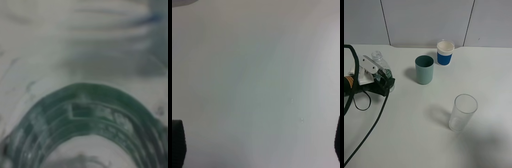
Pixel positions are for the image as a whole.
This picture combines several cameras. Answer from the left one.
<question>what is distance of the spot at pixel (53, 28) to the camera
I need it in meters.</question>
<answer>About 0.280 meters.</answer>
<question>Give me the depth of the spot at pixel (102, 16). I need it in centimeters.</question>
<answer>About 29.9 centimeters.</answer>
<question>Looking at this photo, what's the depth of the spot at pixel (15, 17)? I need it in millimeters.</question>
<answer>About 282 millimeters.</answer>
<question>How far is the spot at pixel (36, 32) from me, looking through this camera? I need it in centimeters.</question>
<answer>About 27.6 centimeters.</answer>
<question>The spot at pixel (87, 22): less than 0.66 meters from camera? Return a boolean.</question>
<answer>True</answer>
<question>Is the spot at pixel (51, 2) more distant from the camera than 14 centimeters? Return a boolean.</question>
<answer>True</answer>
